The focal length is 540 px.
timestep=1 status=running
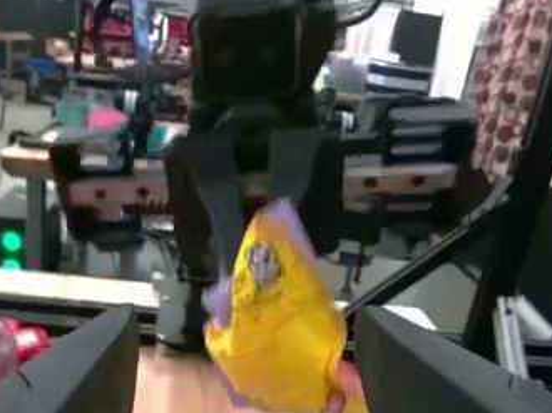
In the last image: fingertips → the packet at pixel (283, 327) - 4.9cm.
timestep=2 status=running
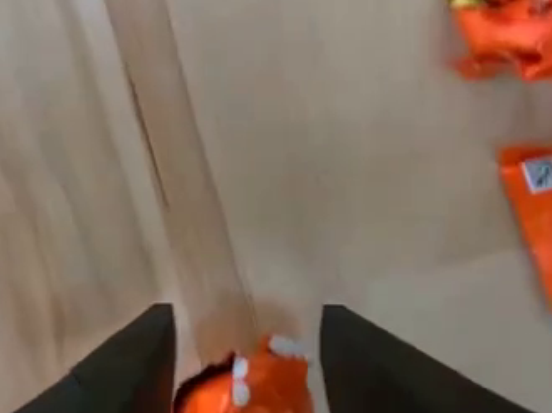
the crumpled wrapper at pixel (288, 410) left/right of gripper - Right.
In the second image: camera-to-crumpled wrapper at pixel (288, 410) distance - 13.6cm.
